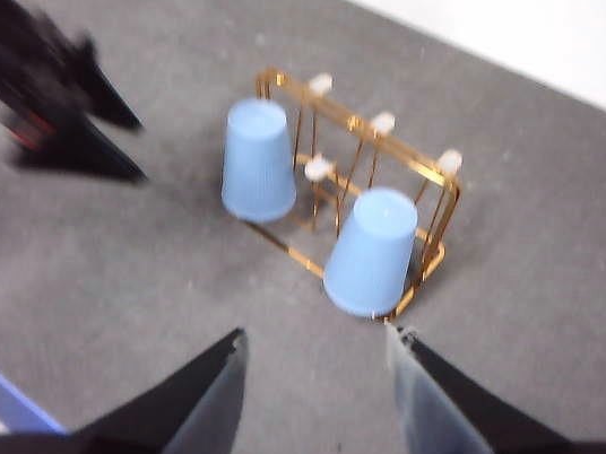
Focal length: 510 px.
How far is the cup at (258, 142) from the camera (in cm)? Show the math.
Actual span: about 12.8 cm
Opposite edges: (258, 98), (258, 221)
Span in the image = 221 - 98 = 123 px
Distance = focal length * actual span / span in the image = 510 * 12.8 / 123 = 53.1 cm
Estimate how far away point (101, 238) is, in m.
0.56
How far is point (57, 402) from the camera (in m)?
0.46
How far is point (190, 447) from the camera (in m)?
0.09
